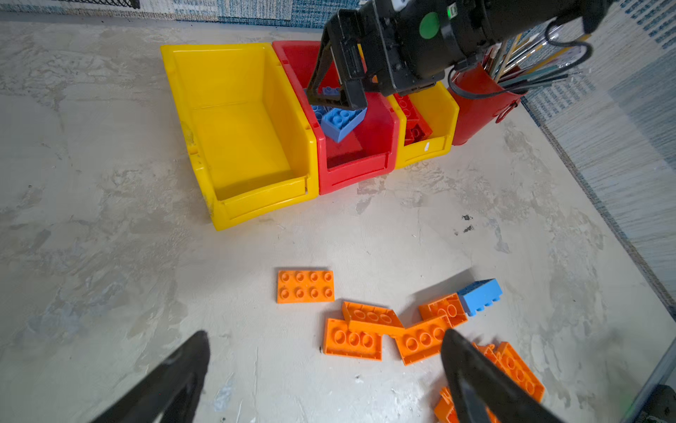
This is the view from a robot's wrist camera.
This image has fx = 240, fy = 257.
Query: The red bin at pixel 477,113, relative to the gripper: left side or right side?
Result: right
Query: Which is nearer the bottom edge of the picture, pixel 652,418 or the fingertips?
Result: pixel 652,418
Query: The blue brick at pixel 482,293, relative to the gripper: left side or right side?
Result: right
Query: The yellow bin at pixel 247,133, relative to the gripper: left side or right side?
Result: left
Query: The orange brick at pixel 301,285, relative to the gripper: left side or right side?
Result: left
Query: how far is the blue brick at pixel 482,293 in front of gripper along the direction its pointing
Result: approximately 156 millimeters
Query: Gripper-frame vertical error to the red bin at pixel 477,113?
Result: up by 38 millimeters
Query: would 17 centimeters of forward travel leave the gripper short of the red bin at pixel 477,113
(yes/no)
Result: yes
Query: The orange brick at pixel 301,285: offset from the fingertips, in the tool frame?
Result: left by 23 millimeters, then down by 105 millimeters, then forward by 135 millimeters
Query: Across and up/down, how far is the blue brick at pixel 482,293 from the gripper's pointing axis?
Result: right by 202 millimeters, then down by 140 millimeters
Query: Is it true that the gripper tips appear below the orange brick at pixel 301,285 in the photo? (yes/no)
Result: yes
